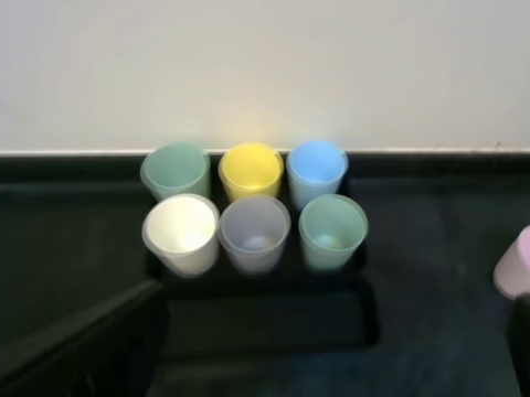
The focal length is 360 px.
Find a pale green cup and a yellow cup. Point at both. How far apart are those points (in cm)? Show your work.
Pale green cup: pixel (332, 216), depth ≈ 43.4 cm
Yellow cup: pixel (252, 161), depth ≈ 45.6 cm
Offset in the image plane ≈ 12.3 cm
Depth offset = 45.6 - 43.4 = 2.2 cm
Straight-line distance = √(offset in the image plane² + depth offset²) = √(12.3² + 2.2²) = 12.5 cm
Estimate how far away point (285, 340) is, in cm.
41.0
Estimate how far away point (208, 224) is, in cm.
40.5
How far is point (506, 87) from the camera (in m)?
0.46
